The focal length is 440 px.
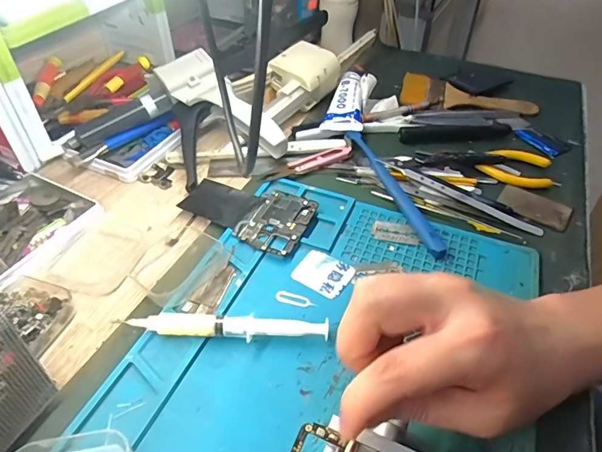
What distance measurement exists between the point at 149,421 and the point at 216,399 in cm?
3.9

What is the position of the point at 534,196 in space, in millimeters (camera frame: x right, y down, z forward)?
(219, -28, 400)

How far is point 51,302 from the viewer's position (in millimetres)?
326

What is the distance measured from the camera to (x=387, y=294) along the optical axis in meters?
0.207

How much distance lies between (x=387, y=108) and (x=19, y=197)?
0.392 m

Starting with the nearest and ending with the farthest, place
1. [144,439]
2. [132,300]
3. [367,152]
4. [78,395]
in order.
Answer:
[144,439]
[78,395]
[132,300]
[367,152]

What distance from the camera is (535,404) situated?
0.214 m

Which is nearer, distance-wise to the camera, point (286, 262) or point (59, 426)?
point (59, 426)

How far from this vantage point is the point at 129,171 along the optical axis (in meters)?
0.428

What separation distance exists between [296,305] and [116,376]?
0.404ft

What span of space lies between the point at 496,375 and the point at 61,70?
21.37 inches

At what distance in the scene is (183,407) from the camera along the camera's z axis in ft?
0.880

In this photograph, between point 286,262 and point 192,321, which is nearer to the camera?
point 192,321

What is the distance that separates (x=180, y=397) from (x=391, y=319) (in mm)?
147

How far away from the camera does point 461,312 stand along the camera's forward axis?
202mm

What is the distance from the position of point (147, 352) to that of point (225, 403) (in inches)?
2.43

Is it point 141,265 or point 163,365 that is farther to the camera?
point 141,265

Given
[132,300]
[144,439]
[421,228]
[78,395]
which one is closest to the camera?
[144,439]

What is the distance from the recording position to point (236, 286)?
32.8 centimetres

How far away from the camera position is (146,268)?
0.347 meters

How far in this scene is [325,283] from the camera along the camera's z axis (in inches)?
13.07

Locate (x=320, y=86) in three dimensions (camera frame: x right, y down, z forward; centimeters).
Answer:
(2.3, -15.9, 49.0)

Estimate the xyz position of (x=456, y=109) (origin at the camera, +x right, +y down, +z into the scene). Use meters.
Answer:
(0.188, -0.141, 0.513)
